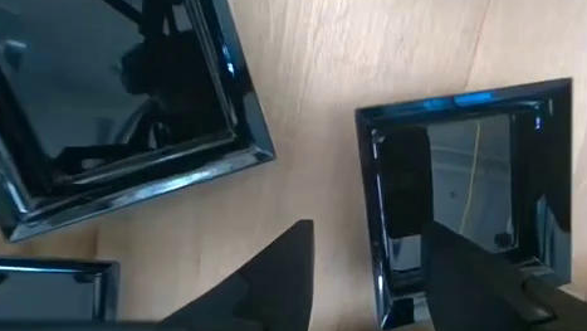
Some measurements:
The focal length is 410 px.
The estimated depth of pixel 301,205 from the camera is 0.11 m.
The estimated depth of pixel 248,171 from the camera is 0.11 m.
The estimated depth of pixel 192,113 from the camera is 0.11 m.
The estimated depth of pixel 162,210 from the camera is 0.11 m.
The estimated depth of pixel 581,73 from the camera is 0.12 m.
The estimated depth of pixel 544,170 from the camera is 0.12 m.
